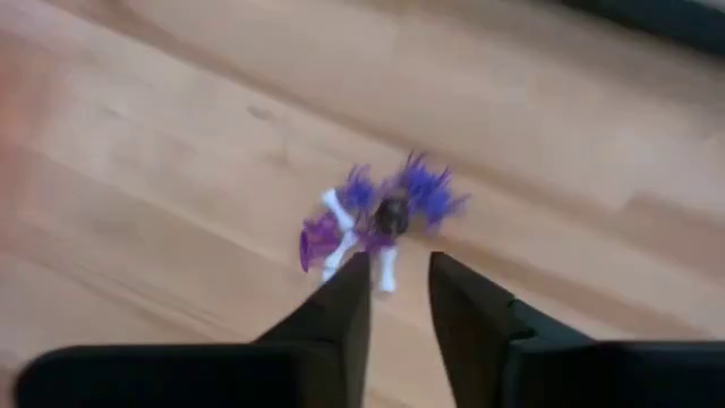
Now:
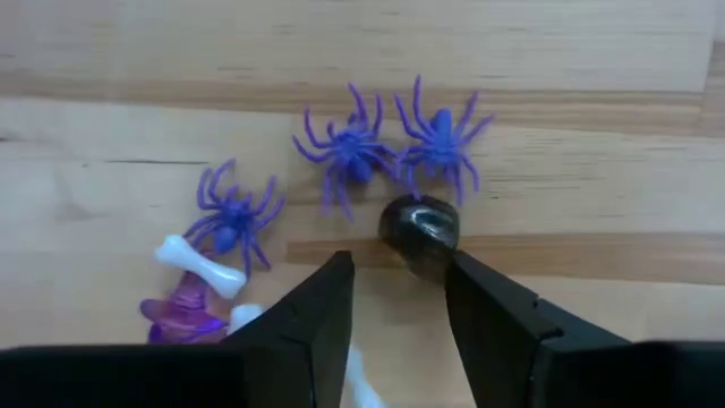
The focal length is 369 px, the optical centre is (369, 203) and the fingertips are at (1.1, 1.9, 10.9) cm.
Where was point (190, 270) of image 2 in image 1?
[332, 210]
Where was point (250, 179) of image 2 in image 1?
[376, 177]
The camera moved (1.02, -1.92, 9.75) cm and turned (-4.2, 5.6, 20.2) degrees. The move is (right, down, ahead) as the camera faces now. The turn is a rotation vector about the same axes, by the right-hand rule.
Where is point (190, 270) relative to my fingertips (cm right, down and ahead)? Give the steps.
Same point in image 1: (332, 210)
Lens distortion: small
Corrected for the turn = (332, 210) rotated by (4.2, -5.6, -20.2) degrees = (296, 202)
Parallax in x = 296 - 190 = 106 px
Pixels from centre = 296 - 369 = -73 px
Depth = (focal length * move right - pixels from centre * move ahead) / parallax = (369 * 1.02 - (-73) * 9.75) / 106 = (376.38 - (-711.75)) / 106 = 1088.13 / 106 = 10.3 cm
Right of the camera = (x - centre x) * depth / focal length = (190 - 369) * 10.3 / 369 = -5.0 cm
Down from the camera = (y - centre y) * depth / focal length = (270 - 203) * 10.3 / 369 = 1.9 cm
Offset = (right, down, depth) - fingertips = (-5.0, 1.9, 10.3) - (1.1, 1.9, 10.9) = (-6.1, 0.0, -0.6) cm
Between the fingers? no
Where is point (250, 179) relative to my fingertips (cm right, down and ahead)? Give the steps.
Same point in image 1: (376, 177)
Lens distortion: small
Corrected for the turn = (376, 177) rotated by (4.2, -5.6, -20.2) degrees = (326, 156)
Parallax in x = 326 - 250 = 76 px
Pixels from centre = 326 - 369 = -43 px
Depth = (focal length * move right - pixels from centre * move ahead) / parallax = (369 * 1.02 - (-43) * 9.75) / 76 = (376.38 - (-419.25)) / 76 = 795.63 / 76 = 10.5 cm
Right of the camera = (x - centre x) * depth / focal length = (250 - 369) * 10.5 / 369 = -3.4 cm
Down from the camera = (y - centre y) * depth / focal length = (179 - 203) * 10.5 / 369 = -0.7 cm
Offset = (right, down, depth) - fingertips = (-3.4, -0.7, 10.5) - (1.1, 1.9, 10.9) = (-4.5, -2.6, -0.4) cm
Between the fingers? no
